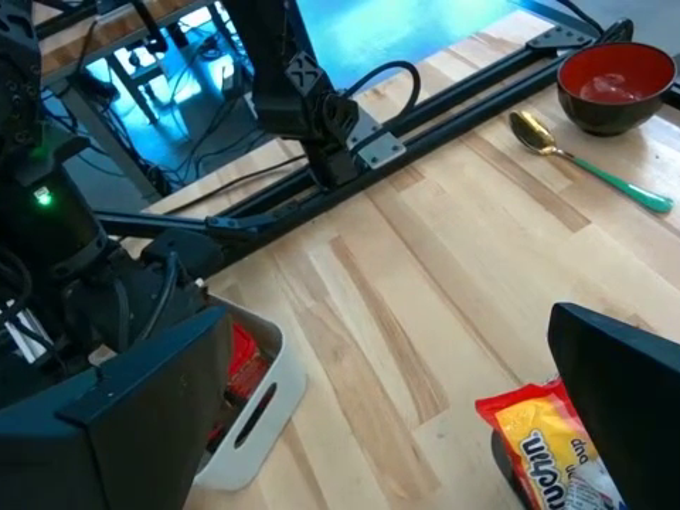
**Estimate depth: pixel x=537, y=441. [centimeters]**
26.5

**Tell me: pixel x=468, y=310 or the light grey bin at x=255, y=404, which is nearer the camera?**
light grey bin at x=255, y=404

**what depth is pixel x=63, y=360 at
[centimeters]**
30.8

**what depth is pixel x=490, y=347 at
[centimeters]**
40.6

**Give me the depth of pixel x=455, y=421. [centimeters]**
37.8

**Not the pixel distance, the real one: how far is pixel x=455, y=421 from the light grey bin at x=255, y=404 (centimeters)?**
16.3

